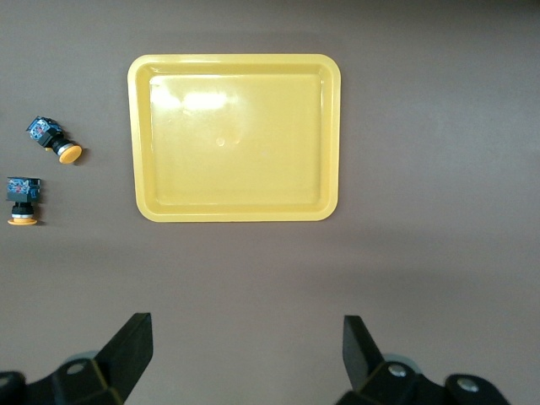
Would the gripper still be short of the yellow tray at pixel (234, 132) after advancing 820mm in the direction it points? Reply YES or NO.
NO.
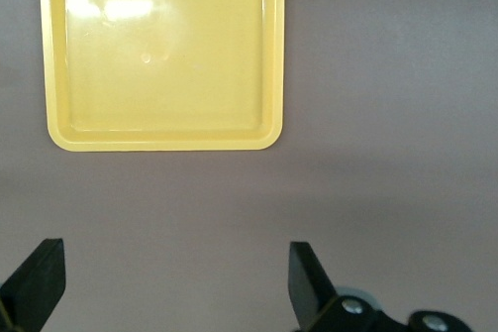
Would the gripper still be short of the yellow tray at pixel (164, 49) after advancing 1000mm in the direction it points? Reply YES or NO.
NO.
